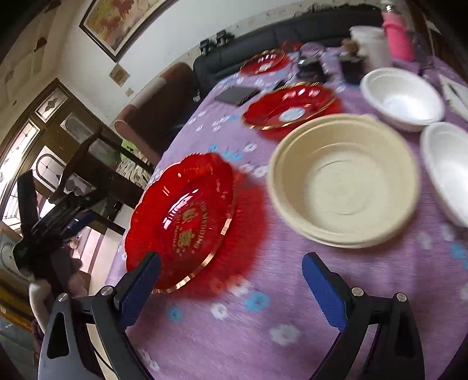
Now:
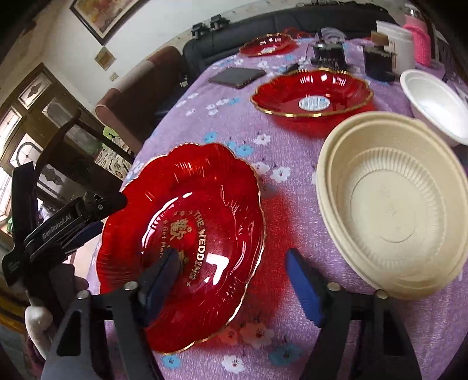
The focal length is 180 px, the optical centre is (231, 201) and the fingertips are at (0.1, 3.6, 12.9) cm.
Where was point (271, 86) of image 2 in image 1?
[259, 104]
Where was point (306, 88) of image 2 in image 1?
[287, 102]
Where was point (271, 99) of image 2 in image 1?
[259, 114]
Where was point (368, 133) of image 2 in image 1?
[320, 133]
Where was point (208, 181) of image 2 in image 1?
[210, 180]
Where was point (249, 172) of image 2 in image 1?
[230, 169]
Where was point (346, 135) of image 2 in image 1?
[297, 138]
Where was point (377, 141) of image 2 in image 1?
[330, 138]
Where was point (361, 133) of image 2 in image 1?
[312, 134]
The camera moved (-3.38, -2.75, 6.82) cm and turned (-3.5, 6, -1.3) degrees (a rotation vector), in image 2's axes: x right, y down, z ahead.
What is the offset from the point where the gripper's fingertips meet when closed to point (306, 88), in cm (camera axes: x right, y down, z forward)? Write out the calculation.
Same point in image 1: (287, 102)
Lens distortion: too large to triangulate
Estimated depth ≈ 21.7 cm
Right of the camera ≈ 11.5 cm
Down from the camera ≈ -17.3 cm
From the fingertips = (right, down, depth) - fingertips = (11.5, -17.3, 21.7) - (0.1, 3.6, 12.9) = (11.4, -20.9, 8.8) cm
Between the fingers? no
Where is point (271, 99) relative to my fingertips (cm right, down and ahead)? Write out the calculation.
Same point in image 1: (259, 114)
Lens distortion: too large to triangulate
Estimated depth ≈ 22.4 cm
Right of the camera ≈ 5.8 cm
Down from the camera ≈ -14.8 cm
From the fingertips = (right, down, depth) - fingertips = (5.8, -14.8, 22.4) - (0.1, 3.6, 12.9) = (5.7, -18.4, 9.5) cm
Between the fingers? no
